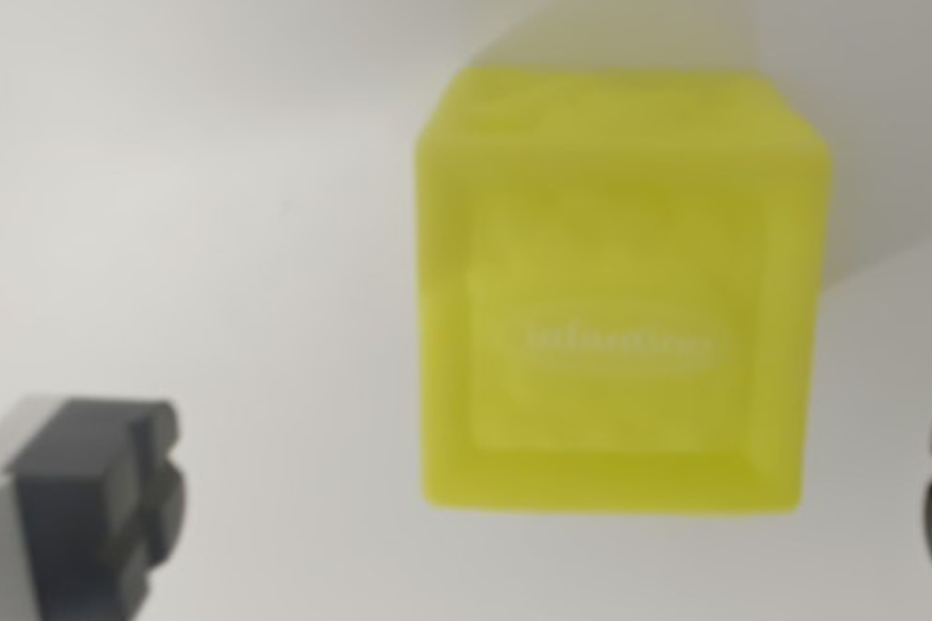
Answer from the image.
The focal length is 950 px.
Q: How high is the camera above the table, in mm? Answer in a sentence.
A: It's 167 mm up.
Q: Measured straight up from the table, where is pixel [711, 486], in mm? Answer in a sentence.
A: It's 52 mm up.
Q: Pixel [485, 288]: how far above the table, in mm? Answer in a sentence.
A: It's 53 mm up.
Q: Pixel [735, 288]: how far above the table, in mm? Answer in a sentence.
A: Its height is 53 mm.
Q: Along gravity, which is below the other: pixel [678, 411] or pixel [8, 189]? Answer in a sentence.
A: It's pixel [8, 189].
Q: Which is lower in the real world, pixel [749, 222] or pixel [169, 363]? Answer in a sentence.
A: It's pixel [169, 363].
